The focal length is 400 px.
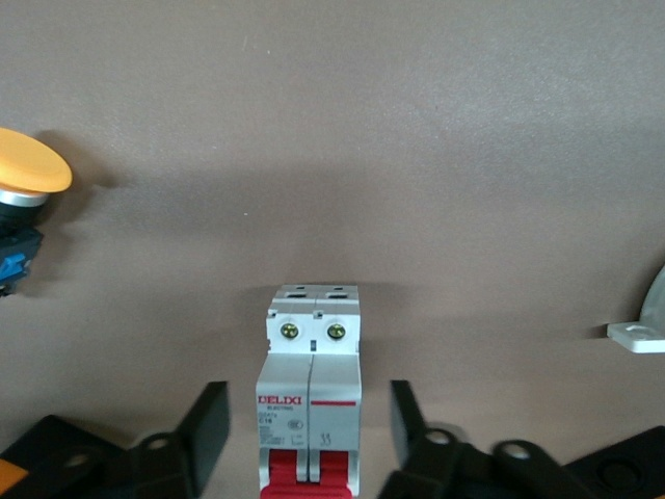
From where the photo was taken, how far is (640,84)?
167mm

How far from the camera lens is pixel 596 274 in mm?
186

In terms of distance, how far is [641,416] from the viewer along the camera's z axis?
0.202 m

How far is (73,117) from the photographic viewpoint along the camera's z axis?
17.9 centimetres

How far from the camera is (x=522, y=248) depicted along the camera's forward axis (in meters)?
0.185

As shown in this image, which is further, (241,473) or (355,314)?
(241,473)

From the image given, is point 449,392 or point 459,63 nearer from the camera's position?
point 459,63

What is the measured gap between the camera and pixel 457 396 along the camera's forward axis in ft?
0.669

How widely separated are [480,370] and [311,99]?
15.3 centimetres

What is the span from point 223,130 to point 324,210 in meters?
0.057

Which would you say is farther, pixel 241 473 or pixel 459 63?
pixel 241 473

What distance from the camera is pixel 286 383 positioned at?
0.452 ft

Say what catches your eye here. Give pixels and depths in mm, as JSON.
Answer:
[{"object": "circuit breaker", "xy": [311, 406], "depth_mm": 134}]

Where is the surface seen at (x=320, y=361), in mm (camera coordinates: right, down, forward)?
(-5, 41, 150)

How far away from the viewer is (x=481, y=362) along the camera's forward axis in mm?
199

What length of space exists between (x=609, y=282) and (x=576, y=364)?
0.044 metres

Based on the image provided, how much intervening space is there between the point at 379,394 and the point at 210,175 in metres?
0.136

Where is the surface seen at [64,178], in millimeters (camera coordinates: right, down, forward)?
(-117, -31, 172)
